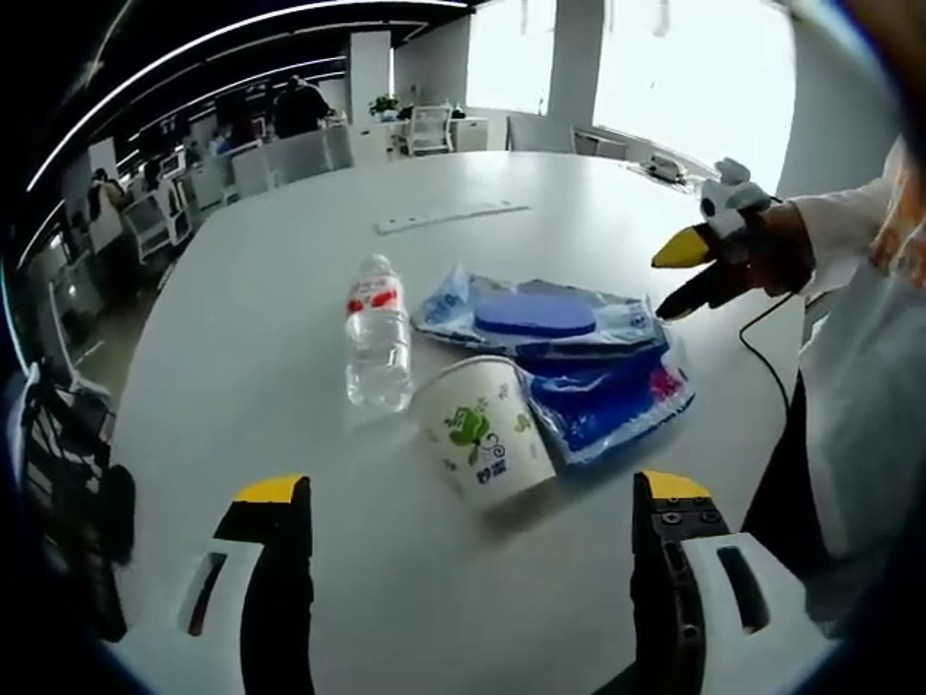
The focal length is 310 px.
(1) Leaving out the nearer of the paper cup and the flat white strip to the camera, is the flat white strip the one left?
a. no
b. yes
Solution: b
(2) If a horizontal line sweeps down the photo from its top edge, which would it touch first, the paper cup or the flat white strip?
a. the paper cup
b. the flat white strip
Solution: b
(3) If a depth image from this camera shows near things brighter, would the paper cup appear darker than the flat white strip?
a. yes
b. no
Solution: b
